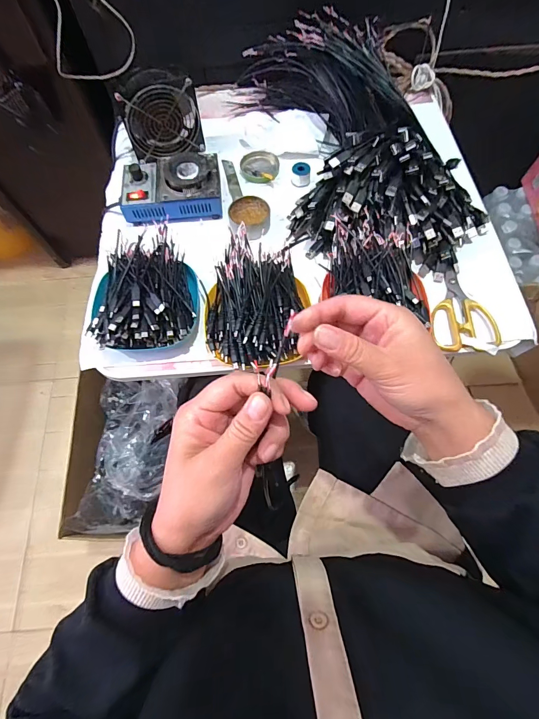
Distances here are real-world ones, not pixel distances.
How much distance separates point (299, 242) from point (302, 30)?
399 millimetres

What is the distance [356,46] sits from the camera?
618 millimetres

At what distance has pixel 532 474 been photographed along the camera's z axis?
0.25m

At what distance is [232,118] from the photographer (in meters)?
0.66

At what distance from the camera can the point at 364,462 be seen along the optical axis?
1.480 ft

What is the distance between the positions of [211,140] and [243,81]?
0.567ft

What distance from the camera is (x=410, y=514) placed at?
1.421ft

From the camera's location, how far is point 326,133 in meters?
0.64

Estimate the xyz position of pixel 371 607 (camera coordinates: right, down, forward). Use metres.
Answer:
(0.071, 0.172, 0.249)

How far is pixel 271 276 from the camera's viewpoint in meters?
0.47

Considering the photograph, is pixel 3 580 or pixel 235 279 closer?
pixel 235 279

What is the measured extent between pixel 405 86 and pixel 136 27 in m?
0.49

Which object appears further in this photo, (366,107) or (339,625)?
(366,107)

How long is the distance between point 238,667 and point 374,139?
59.6 cm

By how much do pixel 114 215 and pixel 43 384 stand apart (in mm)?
649

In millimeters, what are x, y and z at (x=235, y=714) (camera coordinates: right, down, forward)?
(-18, 194, 196)

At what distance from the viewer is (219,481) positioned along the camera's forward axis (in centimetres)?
22.5

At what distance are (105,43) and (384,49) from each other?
0.50 m

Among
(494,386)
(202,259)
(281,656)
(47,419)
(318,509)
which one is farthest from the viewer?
(47,419)

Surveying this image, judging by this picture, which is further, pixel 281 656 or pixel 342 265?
pixel 342 265

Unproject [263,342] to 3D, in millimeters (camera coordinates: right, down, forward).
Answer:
(-7, -20, 422)

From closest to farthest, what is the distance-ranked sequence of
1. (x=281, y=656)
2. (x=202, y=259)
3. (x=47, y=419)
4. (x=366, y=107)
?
(x=281, y=656) < (x=202, y=259) < (x=366, y=107) < (x=47, y=419)

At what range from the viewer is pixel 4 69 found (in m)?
0.64
